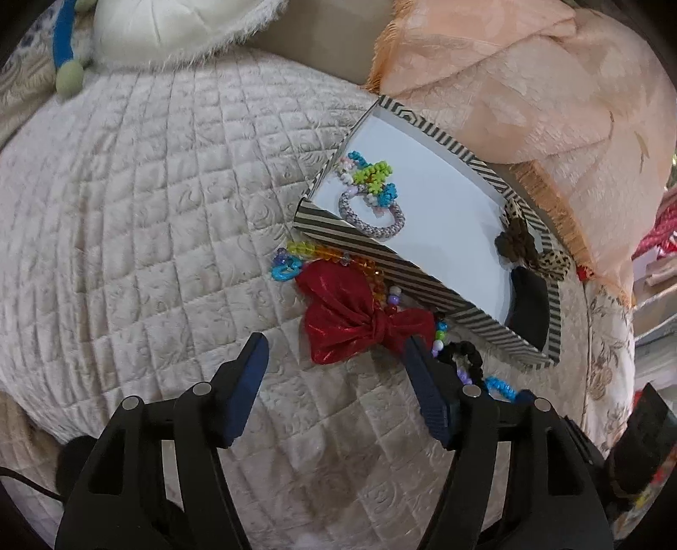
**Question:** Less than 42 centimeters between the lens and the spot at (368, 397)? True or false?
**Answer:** true

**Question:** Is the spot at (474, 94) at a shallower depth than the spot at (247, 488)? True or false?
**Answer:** false

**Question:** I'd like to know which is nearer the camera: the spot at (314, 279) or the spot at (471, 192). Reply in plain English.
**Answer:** The spot at (314, 279).

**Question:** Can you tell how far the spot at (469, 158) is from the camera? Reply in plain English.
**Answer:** Maybe 29.3 centimeters.

